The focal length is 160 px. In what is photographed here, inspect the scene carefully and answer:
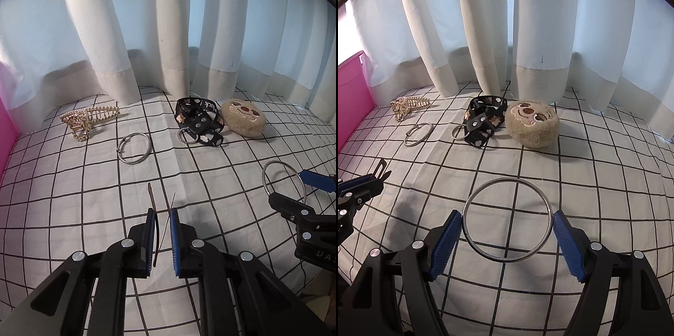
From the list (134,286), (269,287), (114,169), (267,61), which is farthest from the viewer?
(267,61)

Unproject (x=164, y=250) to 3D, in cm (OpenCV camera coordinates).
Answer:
(-0.3, 7.7, 13.4)

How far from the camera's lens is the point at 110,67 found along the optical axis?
7.95 inches

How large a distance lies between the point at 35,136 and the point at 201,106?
0.323 m

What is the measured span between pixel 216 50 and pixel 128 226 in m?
0.282

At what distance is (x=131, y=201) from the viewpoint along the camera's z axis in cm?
16.2

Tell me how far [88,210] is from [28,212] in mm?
97

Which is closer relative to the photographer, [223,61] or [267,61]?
[223,61]

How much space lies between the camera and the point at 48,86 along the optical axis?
0.778ft

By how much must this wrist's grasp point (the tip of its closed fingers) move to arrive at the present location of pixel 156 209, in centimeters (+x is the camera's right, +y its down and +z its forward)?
(-0.7, 0.3, 2.9)

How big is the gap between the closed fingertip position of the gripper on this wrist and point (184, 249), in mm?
57

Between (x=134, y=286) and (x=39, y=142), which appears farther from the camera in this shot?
(x=39, y=142)

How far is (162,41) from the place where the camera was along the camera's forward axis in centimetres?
18.7

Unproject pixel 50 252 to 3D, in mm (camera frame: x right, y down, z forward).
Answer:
(-127, 92, 119)

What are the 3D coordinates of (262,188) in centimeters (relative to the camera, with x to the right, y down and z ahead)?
(12.3, 2.5, 17.7)

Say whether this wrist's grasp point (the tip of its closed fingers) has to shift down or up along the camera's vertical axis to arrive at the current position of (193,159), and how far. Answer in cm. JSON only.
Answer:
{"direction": "up", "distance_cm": 5.0}

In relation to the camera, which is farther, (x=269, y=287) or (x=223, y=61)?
(x=223, y=61)

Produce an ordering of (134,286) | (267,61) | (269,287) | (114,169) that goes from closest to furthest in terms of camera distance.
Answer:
(269,287) < (134,286) < (114,169) < (267,61)

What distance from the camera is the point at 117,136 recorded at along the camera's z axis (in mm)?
219

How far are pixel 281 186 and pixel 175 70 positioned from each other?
235 mm

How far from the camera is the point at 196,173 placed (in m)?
0.186

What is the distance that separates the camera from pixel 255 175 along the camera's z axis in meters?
0.188

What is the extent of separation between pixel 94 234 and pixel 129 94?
0.751ft

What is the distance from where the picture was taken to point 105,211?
0.506ft

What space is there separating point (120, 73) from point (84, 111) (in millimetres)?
84

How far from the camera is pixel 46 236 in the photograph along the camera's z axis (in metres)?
0.129

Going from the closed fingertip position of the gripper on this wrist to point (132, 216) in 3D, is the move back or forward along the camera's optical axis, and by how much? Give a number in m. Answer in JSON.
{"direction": "forward", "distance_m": 0.023}
